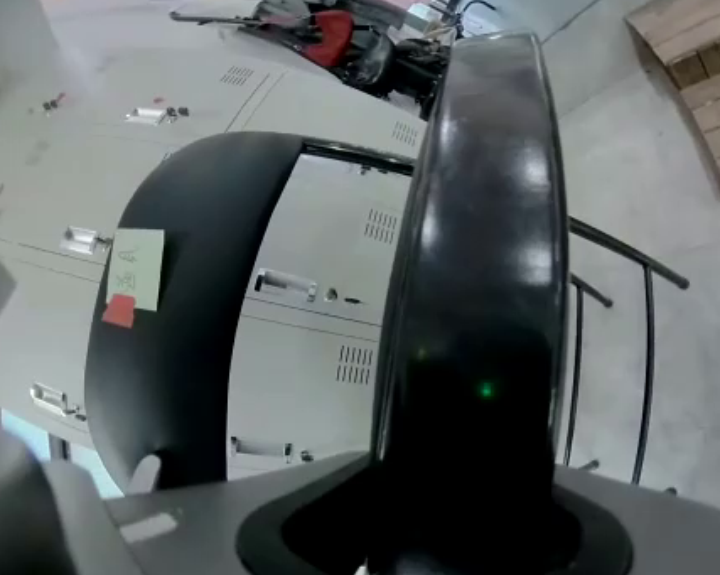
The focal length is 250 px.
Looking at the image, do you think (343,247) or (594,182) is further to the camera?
(594,182)

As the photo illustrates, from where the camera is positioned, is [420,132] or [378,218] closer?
[378,218]

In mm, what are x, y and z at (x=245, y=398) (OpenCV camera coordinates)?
(-199, 177, 406)

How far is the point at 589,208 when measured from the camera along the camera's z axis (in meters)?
0.62

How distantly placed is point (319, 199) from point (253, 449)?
46.9cm

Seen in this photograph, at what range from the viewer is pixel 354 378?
455 mm

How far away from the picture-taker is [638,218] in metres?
0.45

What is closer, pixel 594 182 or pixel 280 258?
pixel 280 258

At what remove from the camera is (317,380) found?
0.44 meters

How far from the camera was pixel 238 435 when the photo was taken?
38.7cm

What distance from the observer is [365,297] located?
0.50 m

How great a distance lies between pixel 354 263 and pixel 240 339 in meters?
0.24

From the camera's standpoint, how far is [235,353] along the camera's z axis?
1.384ft

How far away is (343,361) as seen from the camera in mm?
457

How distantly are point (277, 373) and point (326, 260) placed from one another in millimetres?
219

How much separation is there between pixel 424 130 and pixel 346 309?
1.736 ft

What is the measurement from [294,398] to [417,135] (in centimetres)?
67.5

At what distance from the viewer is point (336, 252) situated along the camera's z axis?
50.3cm

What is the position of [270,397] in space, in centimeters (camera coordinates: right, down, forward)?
(-15.8, 17.8, 41.5)

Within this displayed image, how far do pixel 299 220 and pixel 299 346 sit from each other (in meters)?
0.23

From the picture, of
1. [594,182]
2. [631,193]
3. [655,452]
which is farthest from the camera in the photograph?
[594,182]

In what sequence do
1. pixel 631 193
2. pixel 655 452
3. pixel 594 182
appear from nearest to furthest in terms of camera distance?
pixel 655 452, pixel 631 193, pixel 594 182

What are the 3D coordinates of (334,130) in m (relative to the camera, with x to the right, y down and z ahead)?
(-0.072, -0.358, 0.571)
